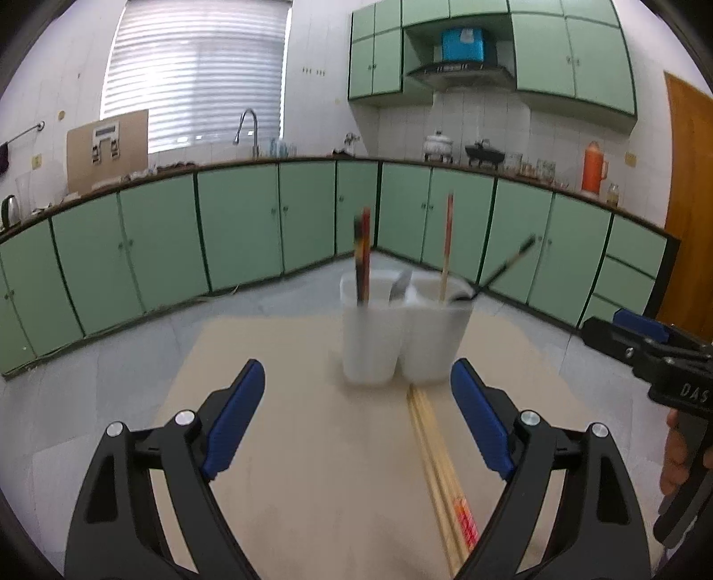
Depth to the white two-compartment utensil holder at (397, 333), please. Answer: The white two-compartment utensil holder at (397, 333) is at a depth of 29.2 centimeters.
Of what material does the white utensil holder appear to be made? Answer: It appears to be plastic.
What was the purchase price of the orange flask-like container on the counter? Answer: The purchase price of the container cannot be determined from the photo.
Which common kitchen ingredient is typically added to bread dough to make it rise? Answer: Yeast
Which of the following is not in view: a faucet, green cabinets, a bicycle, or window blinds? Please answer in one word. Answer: Bicycle
